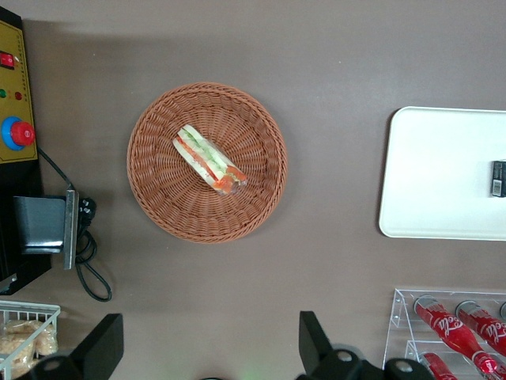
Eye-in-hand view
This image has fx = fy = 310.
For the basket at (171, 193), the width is 0.289 m.
